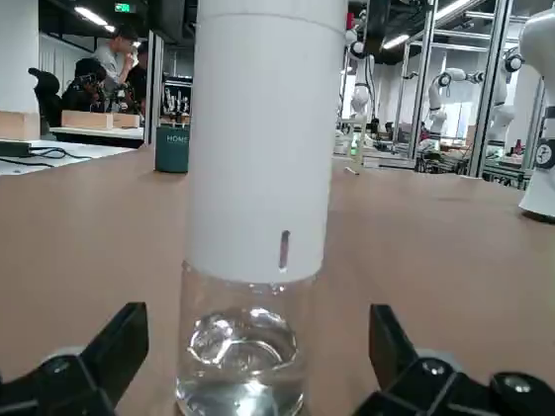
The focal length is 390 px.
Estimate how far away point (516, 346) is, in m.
0.253
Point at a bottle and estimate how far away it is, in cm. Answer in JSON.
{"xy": [272, 21], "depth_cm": 12.5}
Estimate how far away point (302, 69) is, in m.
0.130
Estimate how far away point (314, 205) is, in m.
0.145
